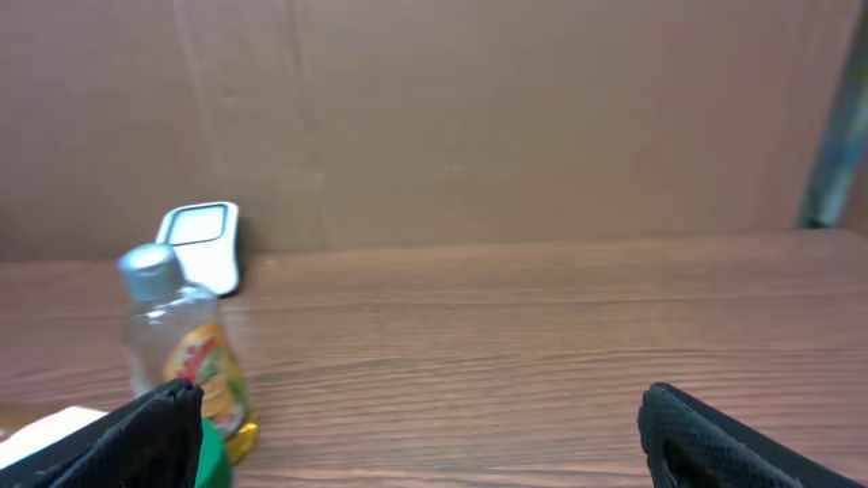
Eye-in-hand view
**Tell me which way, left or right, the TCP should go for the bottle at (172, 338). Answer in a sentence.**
I'd say left.

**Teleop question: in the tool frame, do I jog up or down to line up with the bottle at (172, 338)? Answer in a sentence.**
Shift down.

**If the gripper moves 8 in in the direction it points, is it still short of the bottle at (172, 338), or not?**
no

